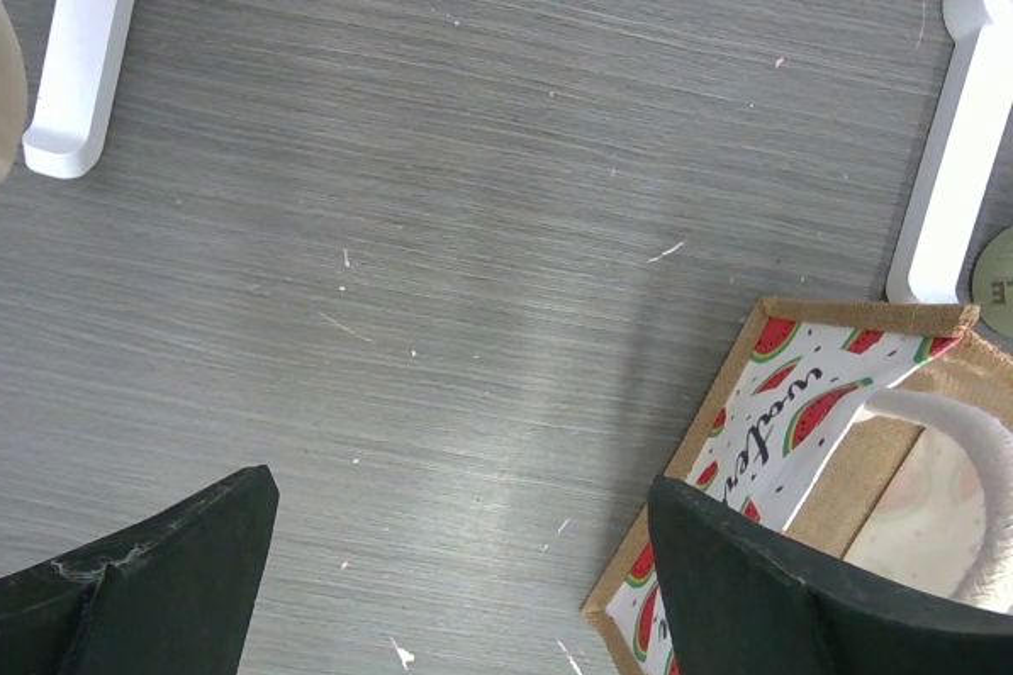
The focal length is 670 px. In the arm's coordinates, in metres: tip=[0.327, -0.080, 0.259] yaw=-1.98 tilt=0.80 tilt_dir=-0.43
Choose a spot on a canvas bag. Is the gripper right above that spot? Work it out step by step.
Canvas bag: at (811, 474)
Going straight down, the gripper lands at: (455, 404)
Offset right in the picture ≈ 0.137 m
Offset up in the picture ≈ -0.014 m
Picture right, in the arm's axes = (cos(yaw), sin(yaw)) = (cos(-1.98), sin(-1.98)) = (-0.398, -0.917)
Picture up, in the arm's axes = (-sin(yaw), cos(yaw)) = (0.917, -0.398)
Move = offset right × picture right + offset up × picture up = 0.137 × (-0.398, -0.917) + (-0.014) × (0.917, -0.398) = (-0.067, -0.120) m
Goal = tip + move = (0.327, -0.080) + (-0.067, -0.120) = (0.260, -0.200) m
Length of the move = √((-0.067)² + (-0.120)²) = 0.137 m
Lined up (within 0.02 m)? 0.137 ≥ 0.02, so no
